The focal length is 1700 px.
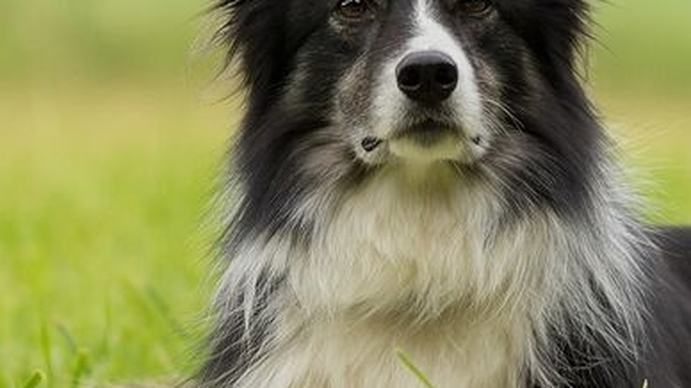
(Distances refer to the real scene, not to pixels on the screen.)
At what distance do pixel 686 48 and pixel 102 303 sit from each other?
58.8 ft

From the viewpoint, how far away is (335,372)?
4.08 m

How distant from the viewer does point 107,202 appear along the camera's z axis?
9.76 metres

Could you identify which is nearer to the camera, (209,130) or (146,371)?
(146,371)

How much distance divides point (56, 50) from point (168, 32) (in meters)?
1.76

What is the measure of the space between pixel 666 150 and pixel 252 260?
9807mm

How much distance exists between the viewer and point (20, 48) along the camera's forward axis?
70.2ft

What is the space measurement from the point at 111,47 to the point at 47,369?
17.6 meters

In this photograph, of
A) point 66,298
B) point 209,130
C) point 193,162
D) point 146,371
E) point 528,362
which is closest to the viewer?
point 528,362

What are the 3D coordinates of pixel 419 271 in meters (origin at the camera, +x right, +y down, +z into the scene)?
(0.18, 0.19, 4.13)

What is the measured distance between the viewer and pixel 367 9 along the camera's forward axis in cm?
418

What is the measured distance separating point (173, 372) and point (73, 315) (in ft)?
4.16

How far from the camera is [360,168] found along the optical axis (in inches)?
165

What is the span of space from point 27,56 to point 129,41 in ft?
6.36

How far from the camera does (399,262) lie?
4.13 m

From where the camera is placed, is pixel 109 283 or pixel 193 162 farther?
pixel 193 162

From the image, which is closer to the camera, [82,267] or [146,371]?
[146,371]

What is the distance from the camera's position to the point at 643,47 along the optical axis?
2375 cm

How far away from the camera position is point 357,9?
13.7 feet

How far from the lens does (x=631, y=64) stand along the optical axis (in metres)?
23.3

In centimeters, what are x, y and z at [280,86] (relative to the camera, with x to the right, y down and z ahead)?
(-17, -28, 435)

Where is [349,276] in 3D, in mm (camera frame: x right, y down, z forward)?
(11, 201, 4122)

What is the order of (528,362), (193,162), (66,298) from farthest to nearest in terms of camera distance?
(193,162) > (66,298) > (528,362)
